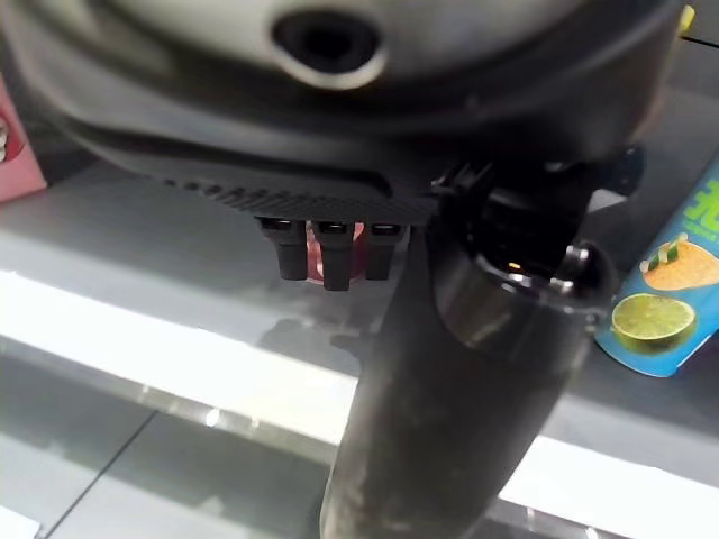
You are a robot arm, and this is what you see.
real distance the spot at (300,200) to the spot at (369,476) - 7.3 centimeters
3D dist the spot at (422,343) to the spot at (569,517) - 17.1 centimeters
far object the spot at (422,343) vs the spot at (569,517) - the spot at (569,517)
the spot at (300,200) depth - 7.2 centimeters
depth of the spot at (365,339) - 23.0 centimeters
